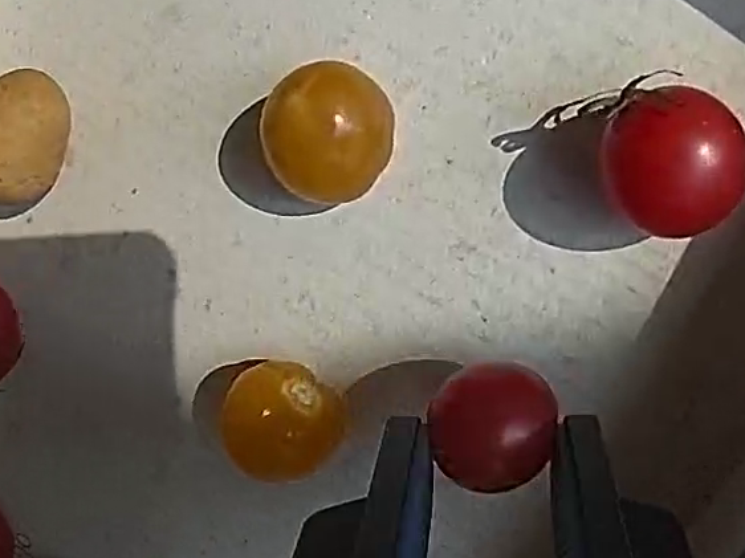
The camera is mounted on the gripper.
### What width must the gripper clear to close on the red tomato at x=493, y=412?
19 millimetres

### Which of the tan fruit at x=15, y=126 and the red tomato at x=493, y=412 is at the front, depth-wise?
1) the red tomato
2) the tan fruit
1

